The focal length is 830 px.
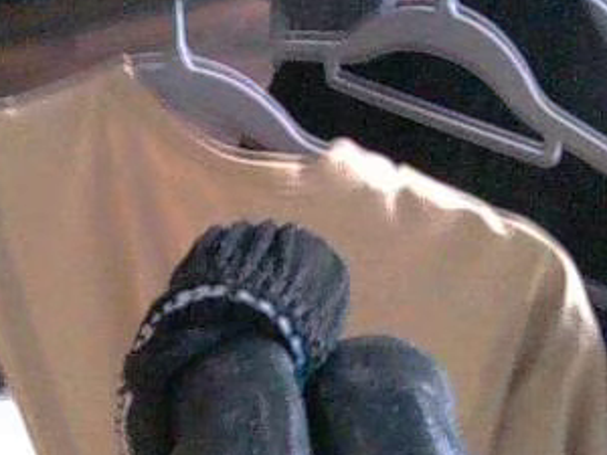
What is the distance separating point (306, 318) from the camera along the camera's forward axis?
0.273ft

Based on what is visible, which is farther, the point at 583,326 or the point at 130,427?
the point at 583,326

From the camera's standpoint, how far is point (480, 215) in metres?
0.382

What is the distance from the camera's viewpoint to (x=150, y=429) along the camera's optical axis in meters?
0.086

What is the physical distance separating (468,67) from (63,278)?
243mm

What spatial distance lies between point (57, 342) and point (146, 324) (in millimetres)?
416

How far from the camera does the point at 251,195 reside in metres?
0.392

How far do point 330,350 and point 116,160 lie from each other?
0.341m

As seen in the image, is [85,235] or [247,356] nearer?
[247,356]

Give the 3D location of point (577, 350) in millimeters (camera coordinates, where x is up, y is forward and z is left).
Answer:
(-59, 400, -130)

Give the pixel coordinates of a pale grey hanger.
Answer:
(221, 92)

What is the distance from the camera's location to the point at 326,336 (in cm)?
8.4

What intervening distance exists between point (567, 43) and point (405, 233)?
0.135 metres

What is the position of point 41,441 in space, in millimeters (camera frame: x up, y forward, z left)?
(-150, 552, 182)

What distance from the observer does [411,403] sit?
75 mm

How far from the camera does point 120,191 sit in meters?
0.415

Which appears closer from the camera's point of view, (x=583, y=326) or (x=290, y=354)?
(x=290, y=354)

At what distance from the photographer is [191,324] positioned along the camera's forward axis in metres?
0.086
